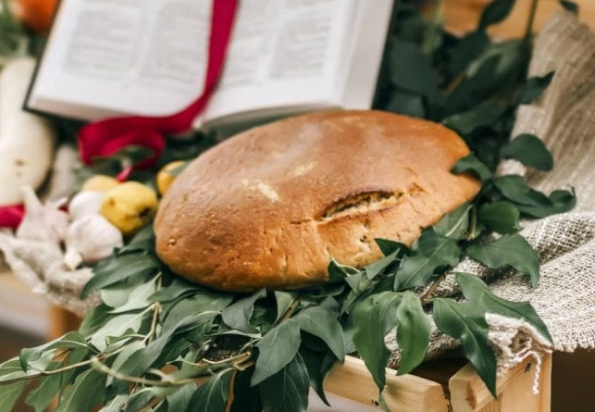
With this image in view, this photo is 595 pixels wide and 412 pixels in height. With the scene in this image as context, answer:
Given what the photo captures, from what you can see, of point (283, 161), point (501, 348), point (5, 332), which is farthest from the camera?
point (5, 332)

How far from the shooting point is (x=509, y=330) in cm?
57

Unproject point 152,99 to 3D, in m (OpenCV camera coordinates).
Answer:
(-0.12, -0.09, 0.87)

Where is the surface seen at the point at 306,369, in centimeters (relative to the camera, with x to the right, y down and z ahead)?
(0, 9, 59)

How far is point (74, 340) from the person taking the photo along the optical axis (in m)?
0.60

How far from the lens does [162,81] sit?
0.88 metres

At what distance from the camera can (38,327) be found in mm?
1678

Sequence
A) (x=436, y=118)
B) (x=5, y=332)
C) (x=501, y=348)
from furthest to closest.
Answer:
(x=5, y=332)
(x=436, y=118)
(x=501, y=348)

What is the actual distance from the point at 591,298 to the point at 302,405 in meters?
0.18

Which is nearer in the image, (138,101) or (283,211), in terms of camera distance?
(283,211)

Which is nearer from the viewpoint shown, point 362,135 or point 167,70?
point 362,135

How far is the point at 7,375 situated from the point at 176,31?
39 cm

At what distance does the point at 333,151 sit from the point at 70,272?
0.20 meters

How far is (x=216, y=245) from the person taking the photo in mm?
658

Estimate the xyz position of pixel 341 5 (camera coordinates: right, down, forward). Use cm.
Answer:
(3, -15, 83)

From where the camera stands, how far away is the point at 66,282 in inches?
28.5

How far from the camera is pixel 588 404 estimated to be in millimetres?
1170

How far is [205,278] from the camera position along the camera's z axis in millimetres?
662

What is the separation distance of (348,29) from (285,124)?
13 centimetres

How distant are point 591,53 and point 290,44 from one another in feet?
0.76

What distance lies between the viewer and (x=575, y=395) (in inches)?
46.2

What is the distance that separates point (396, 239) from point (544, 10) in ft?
1.45

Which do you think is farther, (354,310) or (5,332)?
(5,332)
